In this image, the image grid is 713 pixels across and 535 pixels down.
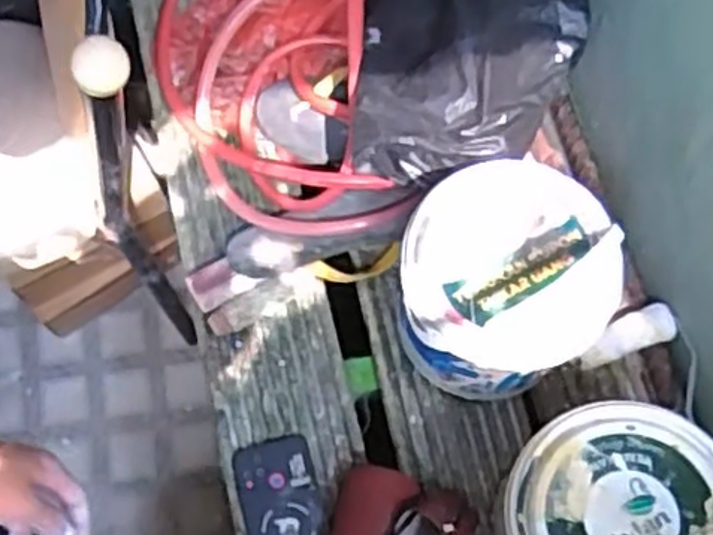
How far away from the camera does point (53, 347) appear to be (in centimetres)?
145.5

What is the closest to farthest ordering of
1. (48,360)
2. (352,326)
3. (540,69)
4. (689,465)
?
(689,465) < (540,69) < (352,326) < (48,360)

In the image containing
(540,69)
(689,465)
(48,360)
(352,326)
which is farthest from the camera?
(48,360)

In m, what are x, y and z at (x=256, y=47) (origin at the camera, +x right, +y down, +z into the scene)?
(-0.115, -0.251, 1.048)

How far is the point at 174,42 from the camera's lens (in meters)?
1.053

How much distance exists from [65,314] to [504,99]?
2.727 ft

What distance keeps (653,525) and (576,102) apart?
485mm

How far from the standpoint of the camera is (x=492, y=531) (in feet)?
3.024

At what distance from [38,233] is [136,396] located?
50.7 cm

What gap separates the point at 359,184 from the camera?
920mm

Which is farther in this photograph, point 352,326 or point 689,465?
point 352,326

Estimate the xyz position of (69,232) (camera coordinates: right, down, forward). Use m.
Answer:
(-0.332, -0.041, 1.044)

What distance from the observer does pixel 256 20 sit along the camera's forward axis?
1.039 meters

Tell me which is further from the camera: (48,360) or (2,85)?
(48,360)

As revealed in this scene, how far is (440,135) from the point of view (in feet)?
2.775

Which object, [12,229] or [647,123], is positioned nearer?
[647,123]

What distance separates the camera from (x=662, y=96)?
879 mm

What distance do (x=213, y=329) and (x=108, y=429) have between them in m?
0.582

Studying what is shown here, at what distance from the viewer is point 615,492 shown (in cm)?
73.3

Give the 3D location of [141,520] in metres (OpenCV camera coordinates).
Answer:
(-0.334, 0.393, 1.399)

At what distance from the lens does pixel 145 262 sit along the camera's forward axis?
3.964ft

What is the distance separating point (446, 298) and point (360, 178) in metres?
0.188

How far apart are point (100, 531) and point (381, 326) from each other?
2.235 feet
